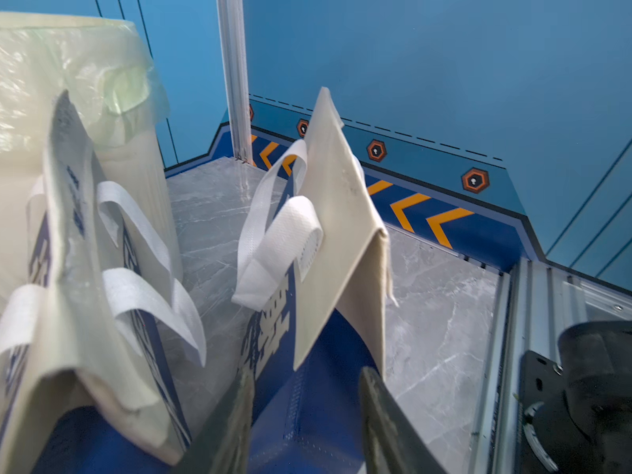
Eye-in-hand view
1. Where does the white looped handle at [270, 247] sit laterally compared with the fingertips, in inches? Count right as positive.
-0.9
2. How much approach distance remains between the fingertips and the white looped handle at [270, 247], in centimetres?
7.7
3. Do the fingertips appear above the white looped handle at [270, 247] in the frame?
no
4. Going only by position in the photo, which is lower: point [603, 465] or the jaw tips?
point [603, 465]
